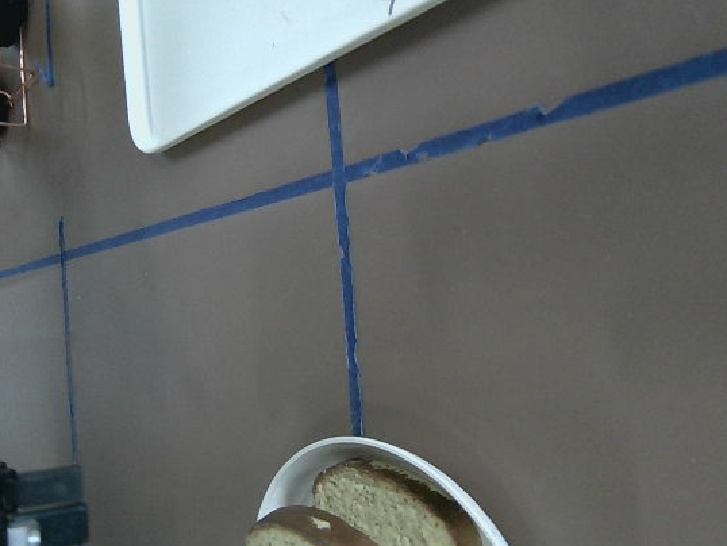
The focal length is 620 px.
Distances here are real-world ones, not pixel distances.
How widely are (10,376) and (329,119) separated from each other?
59.9 centimetres

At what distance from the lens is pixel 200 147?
18.28 inches

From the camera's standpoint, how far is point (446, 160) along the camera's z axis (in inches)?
12.49

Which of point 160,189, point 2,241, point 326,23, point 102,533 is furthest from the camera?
point 2,241

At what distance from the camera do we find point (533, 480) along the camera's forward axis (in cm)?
28.7

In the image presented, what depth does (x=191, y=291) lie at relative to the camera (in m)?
0.478

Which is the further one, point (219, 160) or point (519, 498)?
point (219, 160)

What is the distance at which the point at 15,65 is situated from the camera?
0.714 meters

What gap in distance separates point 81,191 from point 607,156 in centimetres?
50.9

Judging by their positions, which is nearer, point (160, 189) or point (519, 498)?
point (519, 498)

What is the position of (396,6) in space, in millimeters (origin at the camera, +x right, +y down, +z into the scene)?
(17, -142, 335)

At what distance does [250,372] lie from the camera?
16.86 inches

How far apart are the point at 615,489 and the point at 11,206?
2.383 ft

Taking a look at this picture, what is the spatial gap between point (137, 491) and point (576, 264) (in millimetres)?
441

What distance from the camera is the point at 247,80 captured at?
42.2 cm

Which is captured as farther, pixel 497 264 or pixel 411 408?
pixel 411 408

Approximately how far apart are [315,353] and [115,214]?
0.279m

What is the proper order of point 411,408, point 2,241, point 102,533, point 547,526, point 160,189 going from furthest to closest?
point 2,241 > point 102,533 > point 160,189 > point 411,408 > point 547,526

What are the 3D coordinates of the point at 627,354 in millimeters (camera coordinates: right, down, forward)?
(109, 34, 258)

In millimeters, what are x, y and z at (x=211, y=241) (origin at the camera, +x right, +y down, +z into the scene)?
(-112, -23, 458)

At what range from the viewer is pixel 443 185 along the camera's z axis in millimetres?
319

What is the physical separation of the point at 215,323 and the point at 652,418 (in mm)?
305

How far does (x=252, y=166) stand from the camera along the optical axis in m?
0.423
